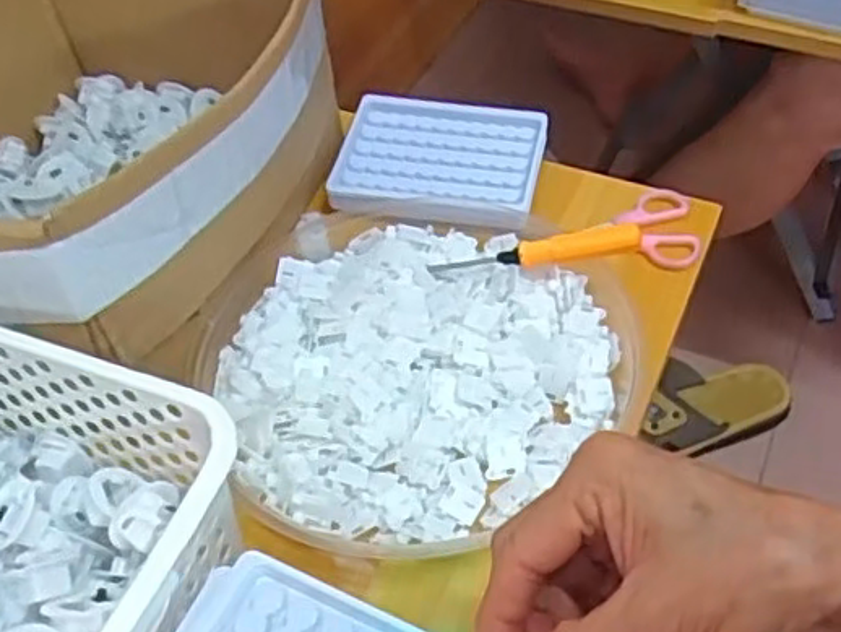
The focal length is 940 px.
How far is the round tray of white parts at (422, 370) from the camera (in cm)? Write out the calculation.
Edges: (212, 381), (632, 381)
True size ≈ 23.3 cm
Apparent size = 632 − 212 = 420 px
Distance from the camera = focal length × true size / apparent size = 940 × 23.3 / 420 = 52.1 cm
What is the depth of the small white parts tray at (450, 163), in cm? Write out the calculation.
Edges: (338, 153), (539, 175)
True size ≈ 13.4 cm
Apparent size = √((539 − 338)² + (175 − 153)²) = 202 px
Distance from the camera = focal length × true size / apparent size = 940 × 13.4 / 202 = 62.4 cm
